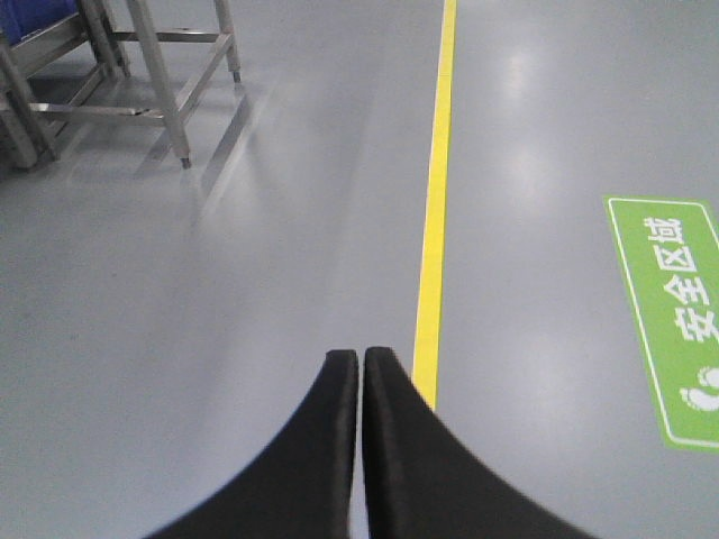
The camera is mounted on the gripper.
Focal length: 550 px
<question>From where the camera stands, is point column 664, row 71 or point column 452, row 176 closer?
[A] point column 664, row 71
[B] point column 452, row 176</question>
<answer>[B]</answer>
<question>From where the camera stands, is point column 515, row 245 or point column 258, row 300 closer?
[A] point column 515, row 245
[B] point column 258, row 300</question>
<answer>[B]</answer>
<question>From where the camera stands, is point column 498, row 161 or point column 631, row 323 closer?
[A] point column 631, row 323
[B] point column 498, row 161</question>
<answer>[A]</answer>
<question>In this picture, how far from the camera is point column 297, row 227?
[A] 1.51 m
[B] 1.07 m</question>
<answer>[A]</answer>
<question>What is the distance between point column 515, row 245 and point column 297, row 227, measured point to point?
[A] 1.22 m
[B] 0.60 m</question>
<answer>[B]</answer>
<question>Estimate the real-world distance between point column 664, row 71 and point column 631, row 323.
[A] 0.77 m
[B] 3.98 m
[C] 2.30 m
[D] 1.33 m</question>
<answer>[D]</answer>
